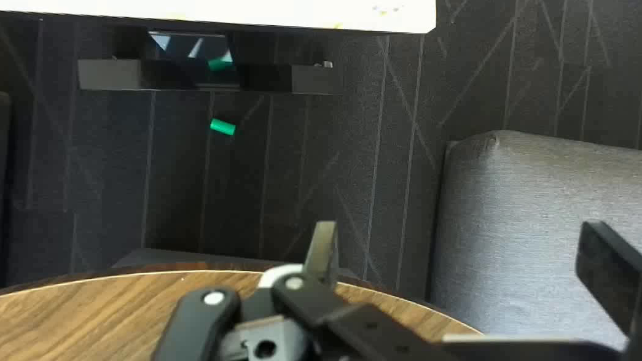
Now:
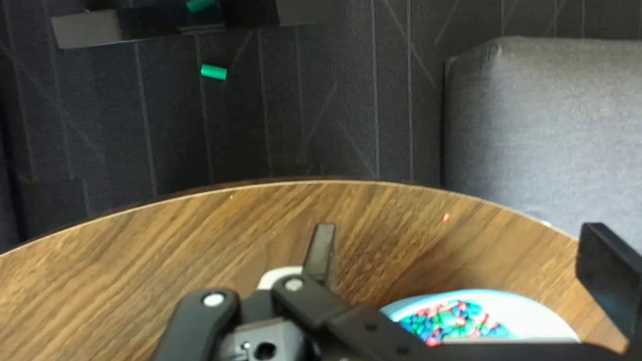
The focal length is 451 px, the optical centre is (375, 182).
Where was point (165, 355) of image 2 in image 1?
on the gripper
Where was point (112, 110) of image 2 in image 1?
[117, 151]
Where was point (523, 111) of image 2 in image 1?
[514, 204]
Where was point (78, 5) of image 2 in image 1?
[107, 51]
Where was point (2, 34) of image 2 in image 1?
[30, 68]
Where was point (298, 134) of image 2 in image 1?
[294, 196]
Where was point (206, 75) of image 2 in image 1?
[214, 129]
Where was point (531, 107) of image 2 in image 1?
[522, 201]
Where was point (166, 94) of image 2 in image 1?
[173, 142]
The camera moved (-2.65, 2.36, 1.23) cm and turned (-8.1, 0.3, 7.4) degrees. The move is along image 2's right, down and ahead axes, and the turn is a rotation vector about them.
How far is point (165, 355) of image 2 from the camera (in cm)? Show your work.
In image 1: it moves with the camera, so can't triangulate
Depth by eye ≈ 9.0 cm
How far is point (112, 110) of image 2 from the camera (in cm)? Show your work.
In image 1: (117, 151)
Lens distortion: small
With the camera's turn undone = (117, 151) rotated by (8.1, -0.3, -7.4) degrees = (104, 120)
Parallax in y = 120 − 110 = 10 px
Pixels from centre = 120 − 182 = -62 px
Depth = (focal length × move down − pixels from centre × move ahead) / parallax = (451 × 2.36 − (-62) × 1.23) / 10 = (1064.36 − (-76.26)) / 10 = 1140.62 / 10 = 114.1 cm
